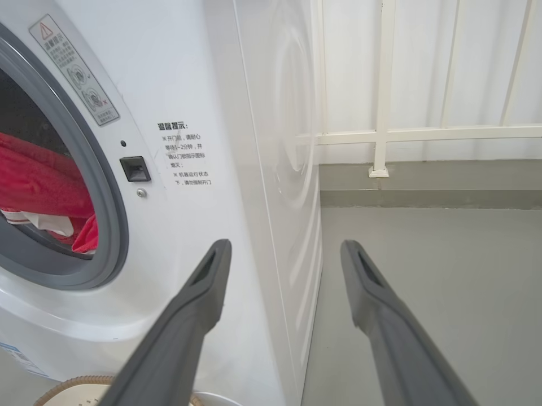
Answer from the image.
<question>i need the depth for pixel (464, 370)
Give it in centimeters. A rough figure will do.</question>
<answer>about 48 centimeters</answer>
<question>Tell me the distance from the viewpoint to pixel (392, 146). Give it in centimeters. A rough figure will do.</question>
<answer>about 121 centimeters</answer>
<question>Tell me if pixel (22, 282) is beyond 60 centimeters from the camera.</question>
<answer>no</answer>
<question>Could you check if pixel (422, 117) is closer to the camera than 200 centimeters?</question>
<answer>yes</answer>
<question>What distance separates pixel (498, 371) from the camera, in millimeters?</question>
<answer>about 469 millimeters</answer>
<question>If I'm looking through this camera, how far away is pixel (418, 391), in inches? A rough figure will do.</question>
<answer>about 2 inches</answer>
